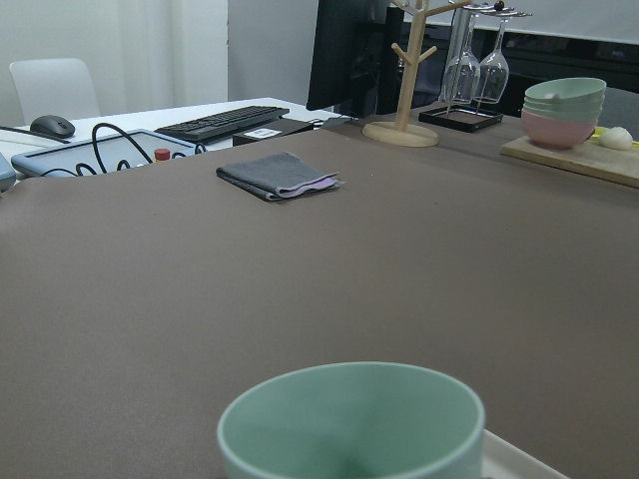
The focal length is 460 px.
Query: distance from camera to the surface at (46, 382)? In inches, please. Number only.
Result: 10.7
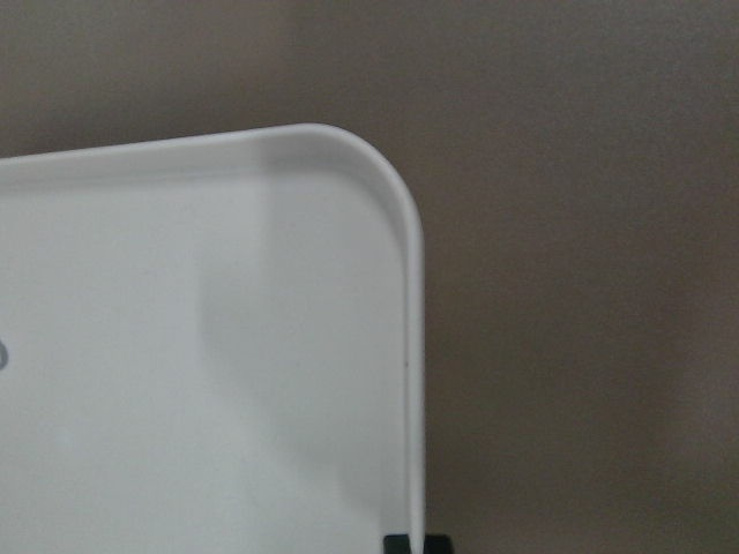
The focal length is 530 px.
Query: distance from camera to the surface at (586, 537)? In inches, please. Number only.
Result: 8.8
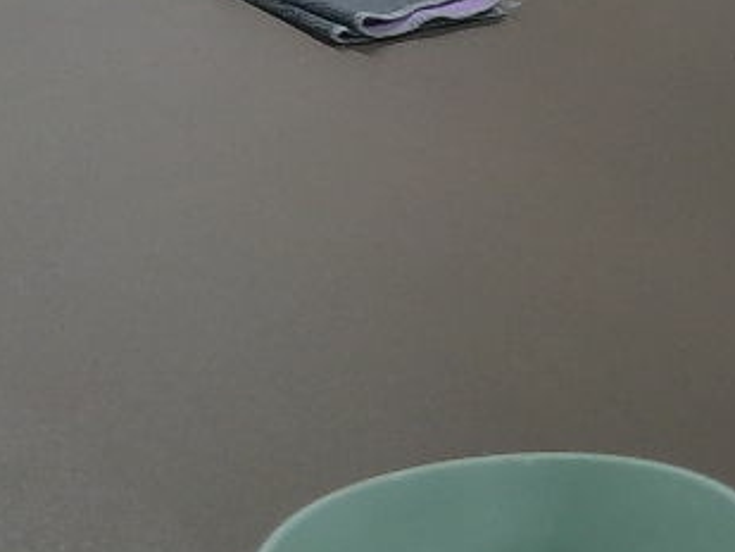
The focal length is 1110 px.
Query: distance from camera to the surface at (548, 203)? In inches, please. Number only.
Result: 16.8
